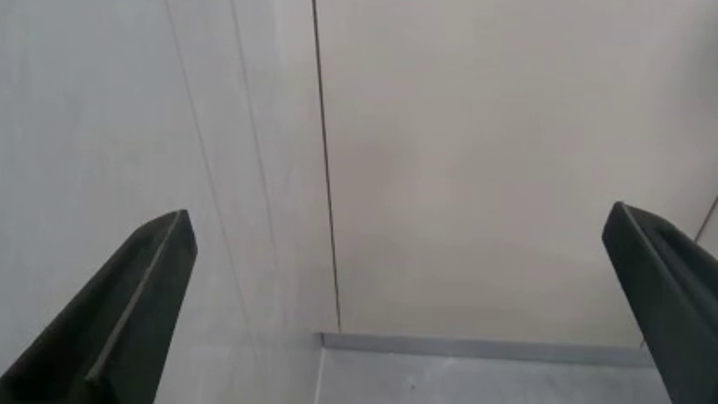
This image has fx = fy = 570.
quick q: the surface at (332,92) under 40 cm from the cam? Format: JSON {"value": false}
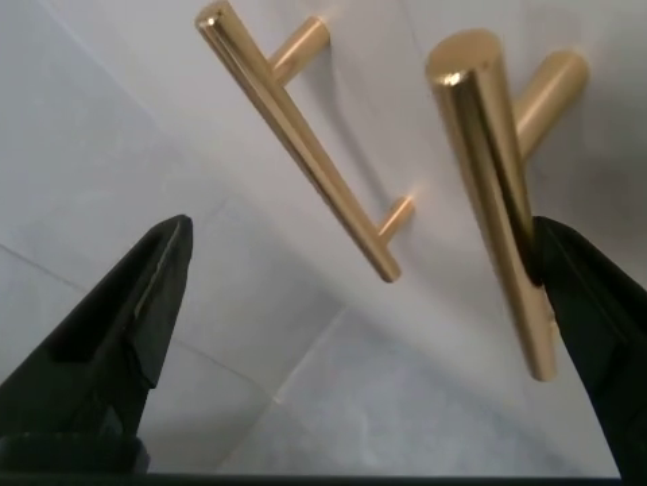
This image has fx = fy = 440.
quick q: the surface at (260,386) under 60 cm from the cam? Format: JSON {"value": false}
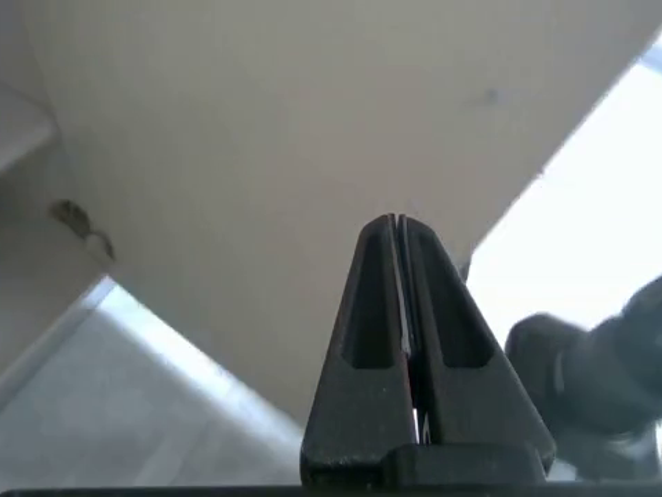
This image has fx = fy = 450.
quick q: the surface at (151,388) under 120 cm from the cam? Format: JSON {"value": true}
